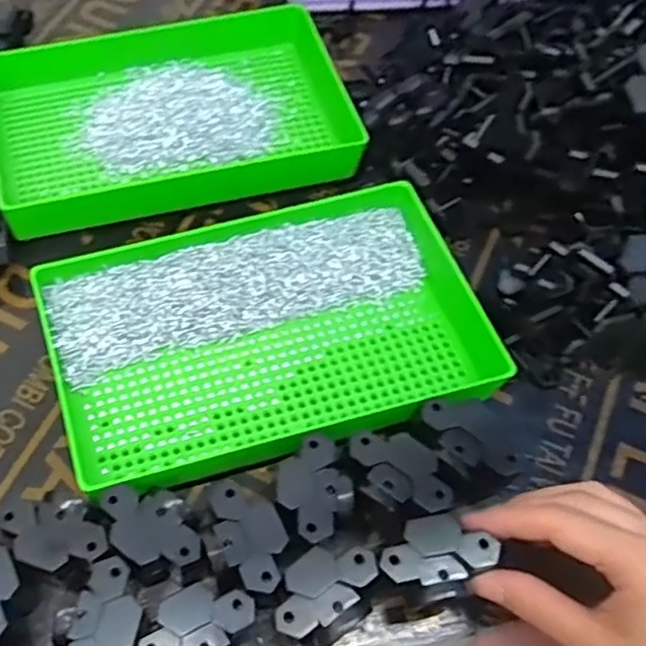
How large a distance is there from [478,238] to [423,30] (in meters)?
0.174

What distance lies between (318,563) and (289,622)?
3.2cm

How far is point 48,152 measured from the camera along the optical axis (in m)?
0.464

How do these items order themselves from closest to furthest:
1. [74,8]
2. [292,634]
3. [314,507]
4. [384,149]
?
1. [292,634]
2. [314,507]
3. [384,149]
4. [74,8]

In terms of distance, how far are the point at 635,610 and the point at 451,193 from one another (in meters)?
0.321

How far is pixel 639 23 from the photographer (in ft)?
1.680

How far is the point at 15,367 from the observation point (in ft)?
1.251

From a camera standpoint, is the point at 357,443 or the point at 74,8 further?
the point at 74,8

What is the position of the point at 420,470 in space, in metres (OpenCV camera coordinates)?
(0.047, 0.077, 0.344)

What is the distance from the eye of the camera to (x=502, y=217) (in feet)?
1.621

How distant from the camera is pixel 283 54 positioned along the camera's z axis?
0.545 meters

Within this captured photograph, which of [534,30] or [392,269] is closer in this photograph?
[392,269]

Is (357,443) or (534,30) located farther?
(534,30)

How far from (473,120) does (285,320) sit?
19.3 centimetres

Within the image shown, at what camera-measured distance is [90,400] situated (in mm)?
364

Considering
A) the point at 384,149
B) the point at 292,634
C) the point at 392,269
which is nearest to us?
the point at 292,634

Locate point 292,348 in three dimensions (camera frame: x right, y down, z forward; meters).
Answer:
(-0.020, 0.017, 0.406)

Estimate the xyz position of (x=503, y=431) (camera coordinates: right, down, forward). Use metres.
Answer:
(0.090, 0.059, 0.363)

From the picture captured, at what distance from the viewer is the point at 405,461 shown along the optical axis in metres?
0.345

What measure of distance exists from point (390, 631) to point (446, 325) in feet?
0.612

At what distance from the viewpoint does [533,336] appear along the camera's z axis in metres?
0.438

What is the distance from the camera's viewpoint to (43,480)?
0.344m

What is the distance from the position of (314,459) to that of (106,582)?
0.121 meters
